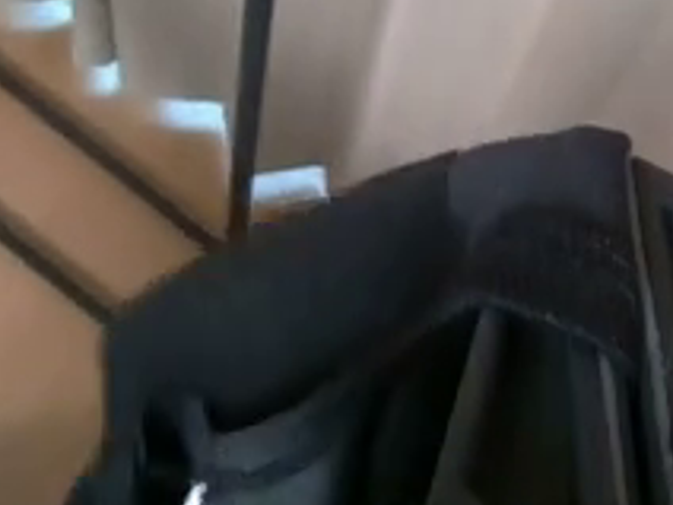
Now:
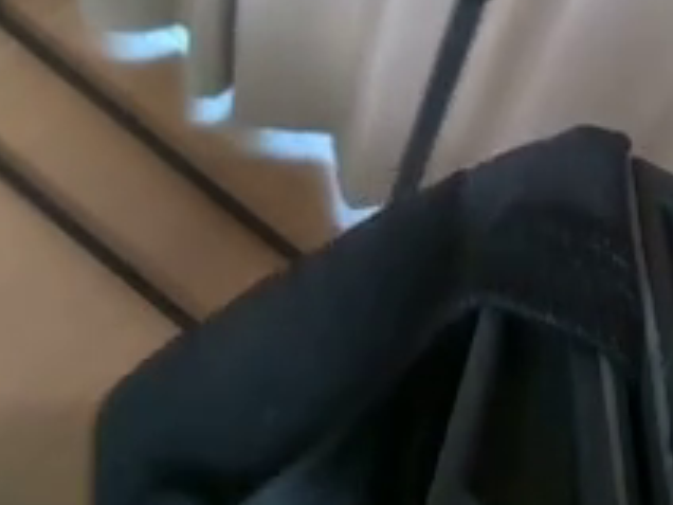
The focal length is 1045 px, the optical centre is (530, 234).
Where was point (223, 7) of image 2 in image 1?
out of view
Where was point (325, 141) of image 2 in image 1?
[216, 110]
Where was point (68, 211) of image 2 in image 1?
out of view
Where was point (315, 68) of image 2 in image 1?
[195, 31]
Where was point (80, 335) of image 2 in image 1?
out of view
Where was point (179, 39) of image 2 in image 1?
[67, 8]
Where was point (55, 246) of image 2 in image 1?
out of view
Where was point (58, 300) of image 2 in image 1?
out of view
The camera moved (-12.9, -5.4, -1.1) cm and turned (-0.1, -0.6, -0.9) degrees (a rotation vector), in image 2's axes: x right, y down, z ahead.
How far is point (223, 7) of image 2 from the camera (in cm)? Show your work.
In image 1: out of view, so can't triangulate
Depth by eye ~ 127.9 cm
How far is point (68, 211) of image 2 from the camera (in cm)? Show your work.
In image 1: out of view, so can't triangulate
Depth by eye ~ 136.4 cm
